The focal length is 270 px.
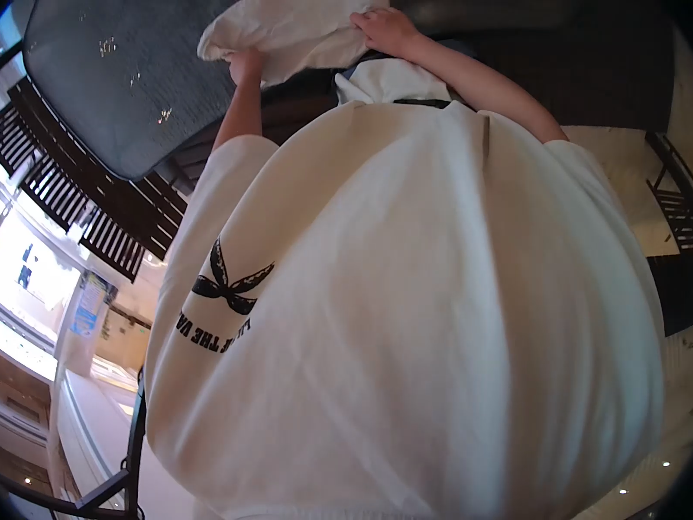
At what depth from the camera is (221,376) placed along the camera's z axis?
0.110 metres

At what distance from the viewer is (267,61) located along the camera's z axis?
1.270ft

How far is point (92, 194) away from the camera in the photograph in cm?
121.4

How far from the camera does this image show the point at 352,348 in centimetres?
10.4

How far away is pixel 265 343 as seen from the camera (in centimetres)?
11.2

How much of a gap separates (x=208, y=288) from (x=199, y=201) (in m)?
0.105

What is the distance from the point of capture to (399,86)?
0.880 feet

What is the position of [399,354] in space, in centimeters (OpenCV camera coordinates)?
(2.1, 3.7, 10.0)

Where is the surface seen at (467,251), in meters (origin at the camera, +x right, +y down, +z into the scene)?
(0.053, -0.004, 0.107)

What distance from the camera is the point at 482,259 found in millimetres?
104

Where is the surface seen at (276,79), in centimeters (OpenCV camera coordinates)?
(-13.4, -35.5, 42.4)

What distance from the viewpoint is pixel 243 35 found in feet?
1.095

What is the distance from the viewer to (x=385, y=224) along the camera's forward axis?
0.123m

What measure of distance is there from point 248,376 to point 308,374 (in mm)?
29
